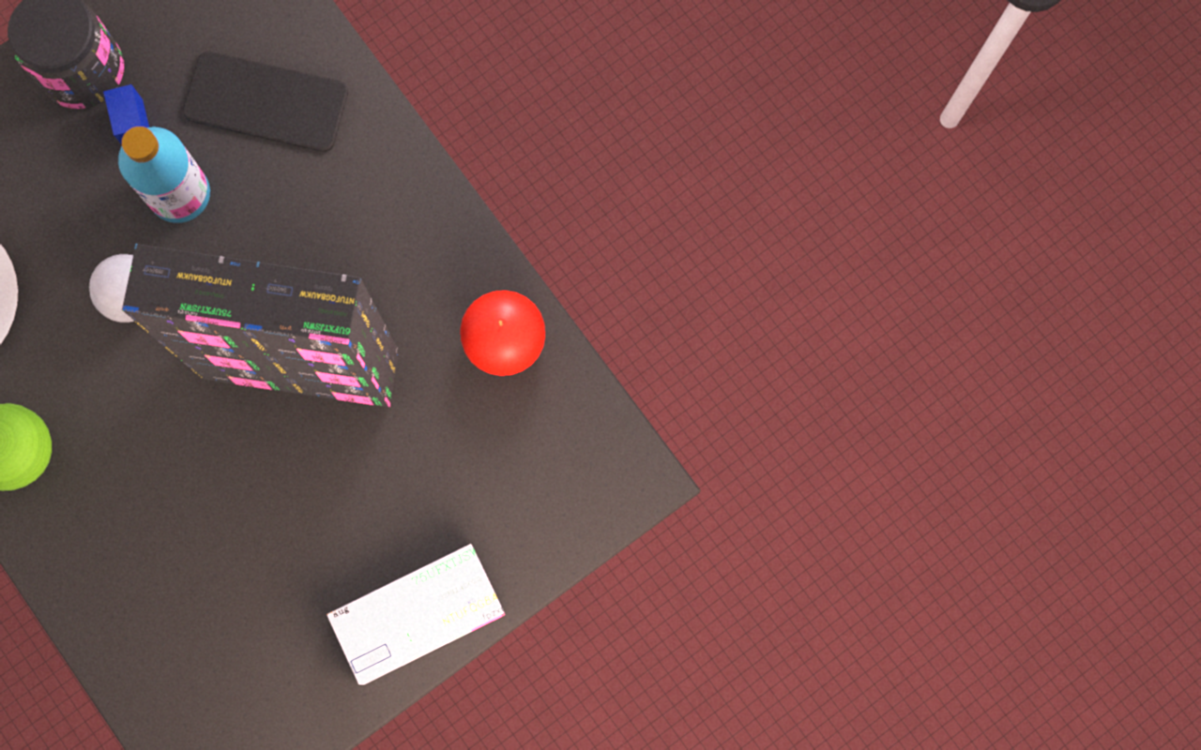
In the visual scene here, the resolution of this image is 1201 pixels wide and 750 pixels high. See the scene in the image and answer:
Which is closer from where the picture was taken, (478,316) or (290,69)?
(478,316)

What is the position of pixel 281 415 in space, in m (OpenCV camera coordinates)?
(-0.307, 0.039, 1.608)

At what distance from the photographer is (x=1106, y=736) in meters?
2.32

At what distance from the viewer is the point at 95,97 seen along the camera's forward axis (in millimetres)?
1645

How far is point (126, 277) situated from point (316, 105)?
257mm

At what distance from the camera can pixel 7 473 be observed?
153.2 centimetres

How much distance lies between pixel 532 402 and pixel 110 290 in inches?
16.13

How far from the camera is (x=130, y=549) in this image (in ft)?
5.19

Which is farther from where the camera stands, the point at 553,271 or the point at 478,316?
the point at 553,271

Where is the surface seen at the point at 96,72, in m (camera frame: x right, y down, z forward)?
(-0.484, -0.290, 1.606)

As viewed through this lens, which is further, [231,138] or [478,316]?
[231,138]

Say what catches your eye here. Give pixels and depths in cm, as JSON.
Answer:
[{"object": "box", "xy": [264, 323], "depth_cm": 132.6}]

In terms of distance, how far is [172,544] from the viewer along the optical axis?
158.3 cm

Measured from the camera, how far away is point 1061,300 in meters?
2.43

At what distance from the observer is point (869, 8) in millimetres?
2517

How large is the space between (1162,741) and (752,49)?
1151mm

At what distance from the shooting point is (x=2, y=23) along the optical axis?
8.193ft

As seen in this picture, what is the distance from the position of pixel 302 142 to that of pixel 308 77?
0.221ft
